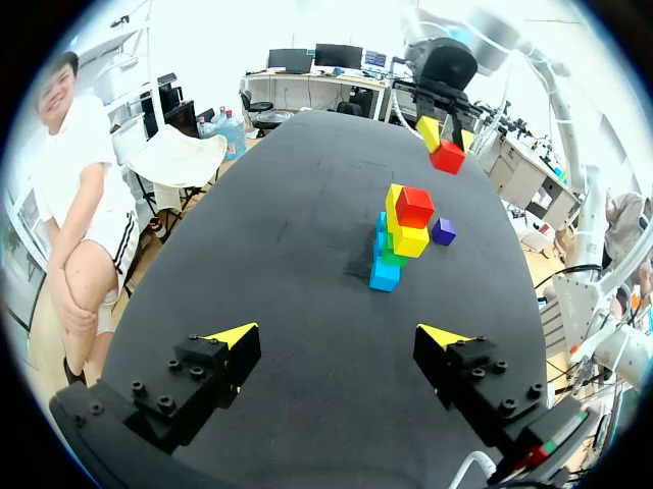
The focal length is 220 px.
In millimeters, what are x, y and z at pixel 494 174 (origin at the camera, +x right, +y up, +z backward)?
(1659, 786, -1714)

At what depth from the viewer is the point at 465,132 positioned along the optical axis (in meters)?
0.201

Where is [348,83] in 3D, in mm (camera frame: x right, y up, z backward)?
(130, 1816, -1828)

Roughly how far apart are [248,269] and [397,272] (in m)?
0.190

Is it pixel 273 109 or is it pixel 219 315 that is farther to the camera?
pixel 273 109

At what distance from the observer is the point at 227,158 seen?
171.1cm

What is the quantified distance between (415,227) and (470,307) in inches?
6.52

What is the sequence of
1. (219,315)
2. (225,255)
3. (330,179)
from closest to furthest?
(219,315)
(225,255)
(330,179)

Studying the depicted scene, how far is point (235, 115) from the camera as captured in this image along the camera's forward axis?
156.8cm

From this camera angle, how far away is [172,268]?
24.7 centimetres

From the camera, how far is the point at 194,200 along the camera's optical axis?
1.229 metres

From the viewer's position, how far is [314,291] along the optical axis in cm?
25.9

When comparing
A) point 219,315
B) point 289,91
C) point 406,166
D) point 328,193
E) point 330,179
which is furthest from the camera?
point 289,91

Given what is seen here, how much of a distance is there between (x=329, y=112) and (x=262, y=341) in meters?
0.800

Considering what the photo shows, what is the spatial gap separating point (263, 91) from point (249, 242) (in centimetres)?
348.5

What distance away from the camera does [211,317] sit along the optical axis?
0.218 meters

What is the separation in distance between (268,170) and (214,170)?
2.794 feet

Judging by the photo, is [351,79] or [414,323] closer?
[414,323]

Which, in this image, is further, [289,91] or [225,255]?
[289,91]

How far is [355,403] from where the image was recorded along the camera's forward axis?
0.181 metres

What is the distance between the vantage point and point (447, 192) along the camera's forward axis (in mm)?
447

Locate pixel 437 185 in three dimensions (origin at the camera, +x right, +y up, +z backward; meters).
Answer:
(0.238, 0.150, -0.454)

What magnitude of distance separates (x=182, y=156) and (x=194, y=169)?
0.177 metres
